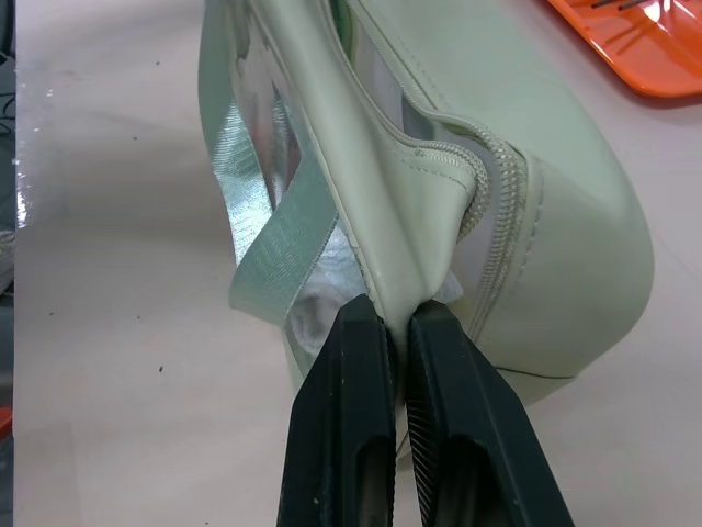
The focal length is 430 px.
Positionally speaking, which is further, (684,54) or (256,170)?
(684,54)

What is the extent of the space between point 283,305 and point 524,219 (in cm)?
7.4

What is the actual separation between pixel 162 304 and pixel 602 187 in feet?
0.70

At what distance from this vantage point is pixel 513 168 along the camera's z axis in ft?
0.29

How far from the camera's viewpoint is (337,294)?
0.401 feet

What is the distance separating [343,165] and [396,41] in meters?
0.05

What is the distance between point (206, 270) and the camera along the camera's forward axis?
0.25 meters

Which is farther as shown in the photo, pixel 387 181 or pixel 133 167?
pixel 133 167

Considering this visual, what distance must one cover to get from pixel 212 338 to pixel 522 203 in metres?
0.18

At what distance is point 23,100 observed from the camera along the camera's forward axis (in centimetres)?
32.5

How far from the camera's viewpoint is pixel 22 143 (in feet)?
0.99

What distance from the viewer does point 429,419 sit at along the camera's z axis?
6.6 centimetres

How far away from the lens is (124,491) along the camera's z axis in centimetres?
19.0

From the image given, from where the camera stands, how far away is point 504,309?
0.10 metres

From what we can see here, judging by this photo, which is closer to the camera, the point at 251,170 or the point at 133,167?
the point at 251,170

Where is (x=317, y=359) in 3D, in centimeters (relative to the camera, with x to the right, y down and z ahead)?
(-0.5, 1.7, 7.6)

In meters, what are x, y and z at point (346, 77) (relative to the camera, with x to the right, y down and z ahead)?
(0.000, -0.043, 0.101)

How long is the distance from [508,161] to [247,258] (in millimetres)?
79

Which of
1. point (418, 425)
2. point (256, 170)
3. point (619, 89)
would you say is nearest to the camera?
point (418, 425)

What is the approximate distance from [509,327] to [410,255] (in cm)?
3.8

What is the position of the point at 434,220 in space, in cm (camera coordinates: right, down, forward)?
(1.8, -0.9, 8.9)

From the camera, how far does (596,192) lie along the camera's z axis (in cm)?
9.8

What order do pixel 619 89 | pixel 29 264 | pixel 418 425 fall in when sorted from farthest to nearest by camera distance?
1. pixel 619 89
2. pixel 29 264
3. pixel 418 425
